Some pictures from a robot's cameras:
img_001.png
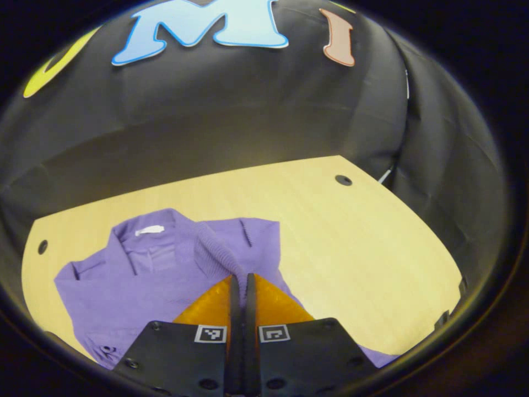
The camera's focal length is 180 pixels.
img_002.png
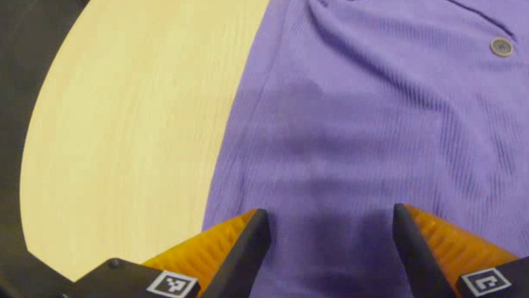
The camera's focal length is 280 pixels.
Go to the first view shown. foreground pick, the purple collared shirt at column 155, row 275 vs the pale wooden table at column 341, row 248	The purple collared shirt
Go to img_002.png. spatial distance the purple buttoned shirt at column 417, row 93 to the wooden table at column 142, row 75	25 centimeters
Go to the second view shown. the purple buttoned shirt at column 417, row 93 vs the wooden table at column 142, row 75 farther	The wooden table
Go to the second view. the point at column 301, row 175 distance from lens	18 centimeters
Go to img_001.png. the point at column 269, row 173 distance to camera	45 centimeters
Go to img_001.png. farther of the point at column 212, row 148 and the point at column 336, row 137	The point at column 336, row 137
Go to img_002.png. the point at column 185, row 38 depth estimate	25 centimeters
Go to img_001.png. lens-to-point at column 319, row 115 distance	41 centimeters
